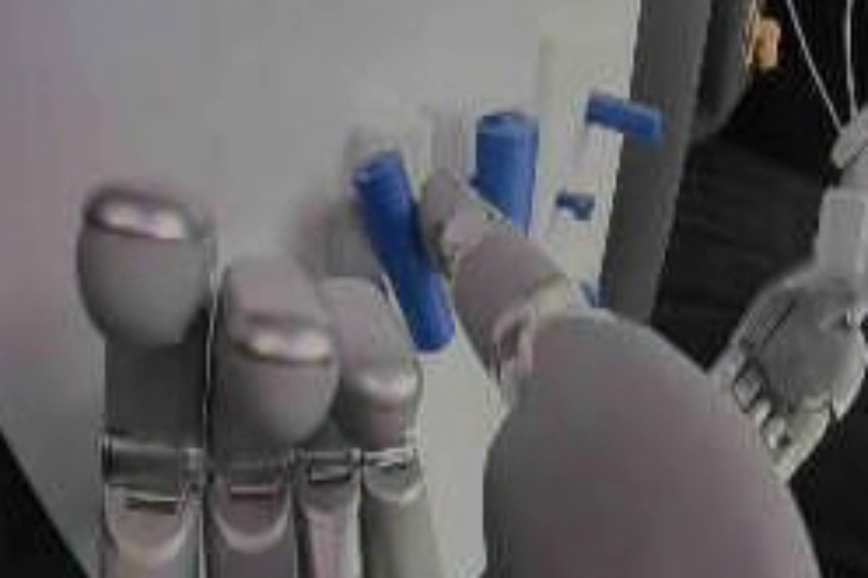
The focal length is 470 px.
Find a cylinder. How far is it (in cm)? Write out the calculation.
Location: (505, 162)
Edge pixels: (475, 167), (538, 173)
Size in the image = sqrt((538 - 475)^2 + (173 - 167)^2) = 63 px
Actual size: about 2.3 cm
Depth = focal length * actual size / size in the image = 470 * 2.3 / 63 = 17.2 cm
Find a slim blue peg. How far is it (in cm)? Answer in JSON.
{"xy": [400, 250], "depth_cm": 14.0}
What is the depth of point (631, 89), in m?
0.33
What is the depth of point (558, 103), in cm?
22.8
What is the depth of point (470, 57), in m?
0.16
